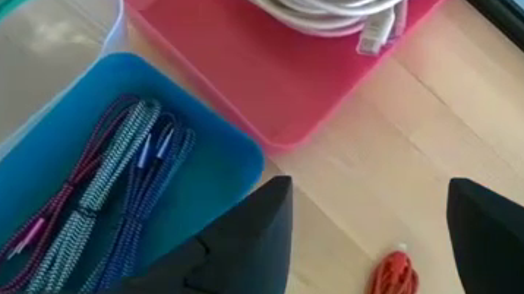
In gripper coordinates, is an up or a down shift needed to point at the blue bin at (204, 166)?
It's down in the gripper's frame.
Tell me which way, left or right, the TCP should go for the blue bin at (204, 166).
Left, no doubt.
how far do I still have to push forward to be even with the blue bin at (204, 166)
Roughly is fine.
Roughly 9 in.
